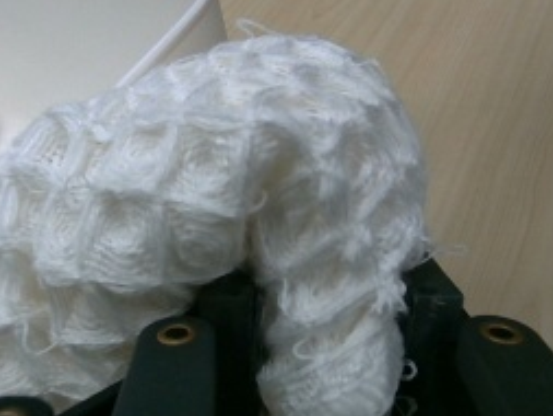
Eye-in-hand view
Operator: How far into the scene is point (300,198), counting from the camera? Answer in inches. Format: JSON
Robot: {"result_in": 2.9}
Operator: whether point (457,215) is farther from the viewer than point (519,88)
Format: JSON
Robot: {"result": false}
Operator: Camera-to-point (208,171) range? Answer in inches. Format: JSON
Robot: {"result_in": 2.8}
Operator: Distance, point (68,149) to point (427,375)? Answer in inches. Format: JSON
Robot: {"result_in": 2.8}
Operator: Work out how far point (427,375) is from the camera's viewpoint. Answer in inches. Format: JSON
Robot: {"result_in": 3.1}
